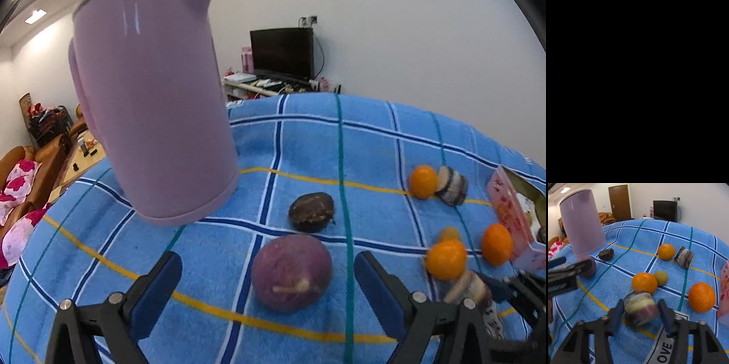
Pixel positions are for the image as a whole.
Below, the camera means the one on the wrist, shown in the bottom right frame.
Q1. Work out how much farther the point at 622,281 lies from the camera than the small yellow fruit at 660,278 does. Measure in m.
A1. Roughly 0.020 m.

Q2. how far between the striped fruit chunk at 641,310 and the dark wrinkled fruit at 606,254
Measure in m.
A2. Roughly 0.152 m.

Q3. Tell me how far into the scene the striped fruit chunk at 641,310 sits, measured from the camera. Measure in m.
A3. Roughly 0.084 m.

